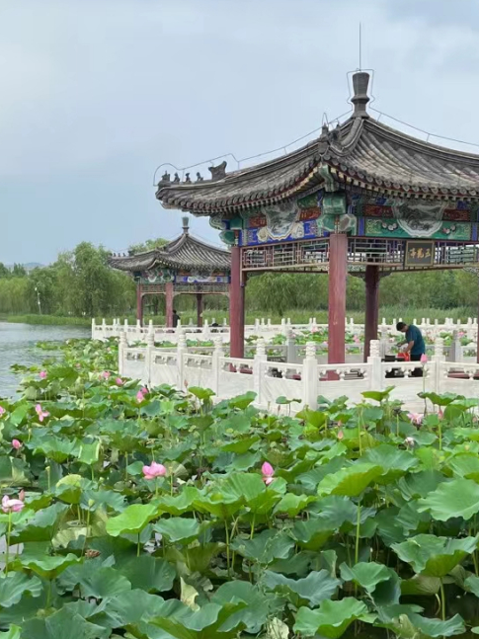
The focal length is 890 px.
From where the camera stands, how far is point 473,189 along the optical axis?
11495 millimetres

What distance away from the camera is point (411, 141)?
510 inches

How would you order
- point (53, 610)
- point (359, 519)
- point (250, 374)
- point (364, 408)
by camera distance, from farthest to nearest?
point (250, 374) > point (364, 408) > point (359, 519) > point (53, 610)

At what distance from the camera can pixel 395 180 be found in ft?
36.4

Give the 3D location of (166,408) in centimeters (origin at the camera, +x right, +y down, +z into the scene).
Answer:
(-79, 96, 959)

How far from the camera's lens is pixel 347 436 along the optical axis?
6732 mm

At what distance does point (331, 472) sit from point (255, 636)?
1582 millimetres

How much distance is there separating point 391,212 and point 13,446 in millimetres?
6271

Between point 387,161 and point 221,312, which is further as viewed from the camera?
point 221,312

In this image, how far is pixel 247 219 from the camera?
12914 millimetres

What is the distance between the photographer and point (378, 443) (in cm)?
626

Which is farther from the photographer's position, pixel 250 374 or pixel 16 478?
pixel 250 374

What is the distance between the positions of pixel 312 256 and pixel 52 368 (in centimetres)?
507

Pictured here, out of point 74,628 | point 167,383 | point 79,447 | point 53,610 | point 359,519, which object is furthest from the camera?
point 167,383

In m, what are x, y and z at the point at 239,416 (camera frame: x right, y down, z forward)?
(0.00, 0.83, 7.64)

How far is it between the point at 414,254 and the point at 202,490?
7534mm

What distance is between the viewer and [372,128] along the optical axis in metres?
12.9

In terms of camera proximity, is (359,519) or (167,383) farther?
(167,383)

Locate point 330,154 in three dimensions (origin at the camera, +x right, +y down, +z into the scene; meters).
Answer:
(1.02, -1.85, 10.37)

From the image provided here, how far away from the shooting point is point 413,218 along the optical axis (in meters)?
12.0

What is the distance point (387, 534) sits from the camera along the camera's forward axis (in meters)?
4.47

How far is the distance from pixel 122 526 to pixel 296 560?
86 cm

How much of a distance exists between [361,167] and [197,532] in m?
8.14
